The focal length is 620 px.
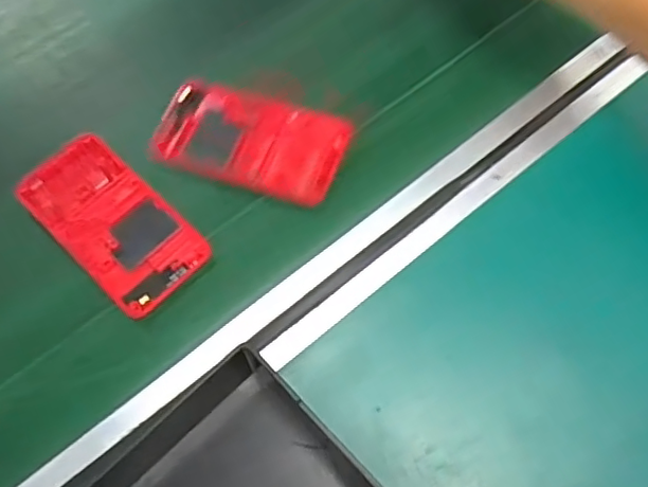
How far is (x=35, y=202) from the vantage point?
15.16 inches

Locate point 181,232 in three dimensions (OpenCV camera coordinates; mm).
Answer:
(-86, -7, 375)

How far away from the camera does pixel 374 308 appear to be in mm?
367

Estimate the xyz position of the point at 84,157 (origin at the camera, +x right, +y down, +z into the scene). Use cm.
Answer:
(-15.3, -5.5, 39.6)

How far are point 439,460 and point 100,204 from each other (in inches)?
9.84

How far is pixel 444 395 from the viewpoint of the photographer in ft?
1.147

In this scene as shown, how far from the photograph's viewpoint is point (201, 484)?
323mm

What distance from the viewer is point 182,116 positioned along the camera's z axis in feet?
1.350

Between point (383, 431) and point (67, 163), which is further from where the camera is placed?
point (67, 163)

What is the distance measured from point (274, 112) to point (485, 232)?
0.157 meters

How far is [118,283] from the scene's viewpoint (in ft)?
1.189

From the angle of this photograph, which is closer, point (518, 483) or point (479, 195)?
point (518, 483)

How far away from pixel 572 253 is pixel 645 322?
5.7 centimetres

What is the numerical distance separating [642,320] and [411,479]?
16.8 centimetres

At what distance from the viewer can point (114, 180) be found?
39.0 cm

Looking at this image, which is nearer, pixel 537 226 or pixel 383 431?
pixel 383 431

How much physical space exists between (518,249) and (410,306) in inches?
3.08

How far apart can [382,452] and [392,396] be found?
0.031 metres

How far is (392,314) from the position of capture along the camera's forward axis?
366 mm

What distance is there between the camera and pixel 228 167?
390 mm

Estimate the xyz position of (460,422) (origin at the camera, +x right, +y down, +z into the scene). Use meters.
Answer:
(0.075, 0.099, 0.343)
